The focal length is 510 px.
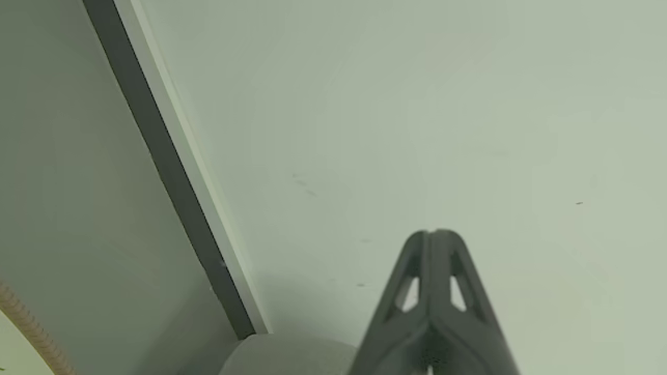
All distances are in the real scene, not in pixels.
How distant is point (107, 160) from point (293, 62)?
276 millimetres

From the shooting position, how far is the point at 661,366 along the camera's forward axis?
0.685 m

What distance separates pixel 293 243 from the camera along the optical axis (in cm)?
77.8

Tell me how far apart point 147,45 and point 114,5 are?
0.175ft

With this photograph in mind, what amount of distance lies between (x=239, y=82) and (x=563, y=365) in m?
0.651

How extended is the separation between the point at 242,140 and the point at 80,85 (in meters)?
0.196

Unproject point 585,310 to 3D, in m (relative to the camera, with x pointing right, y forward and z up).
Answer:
(0.386, 0.707, -0.188)

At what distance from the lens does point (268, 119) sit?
0.682m

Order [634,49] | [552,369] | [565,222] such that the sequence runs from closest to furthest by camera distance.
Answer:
[634,49] < [565,222] < [552,369]

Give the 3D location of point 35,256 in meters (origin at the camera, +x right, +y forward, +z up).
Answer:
(-0.319, 0.598, -0.077)

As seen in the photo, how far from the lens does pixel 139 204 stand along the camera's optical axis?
0.756m

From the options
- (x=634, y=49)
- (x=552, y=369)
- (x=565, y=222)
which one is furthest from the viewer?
(x=552, y=369)

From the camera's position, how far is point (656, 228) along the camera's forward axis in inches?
24.43

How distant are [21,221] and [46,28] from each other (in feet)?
0.722

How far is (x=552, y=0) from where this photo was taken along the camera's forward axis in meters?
0.528

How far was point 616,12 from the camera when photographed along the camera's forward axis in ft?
1.693

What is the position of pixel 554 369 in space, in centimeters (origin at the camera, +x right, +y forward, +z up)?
(36.5, 76.7, -30.4)

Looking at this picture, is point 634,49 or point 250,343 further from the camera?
point 250,343

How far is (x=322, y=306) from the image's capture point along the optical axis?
0.831 m

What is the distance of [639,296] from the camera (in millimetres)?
661

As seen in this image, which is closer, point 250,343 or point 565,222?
point 565,222

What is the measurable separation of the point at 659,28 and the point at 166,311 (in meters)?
0.757
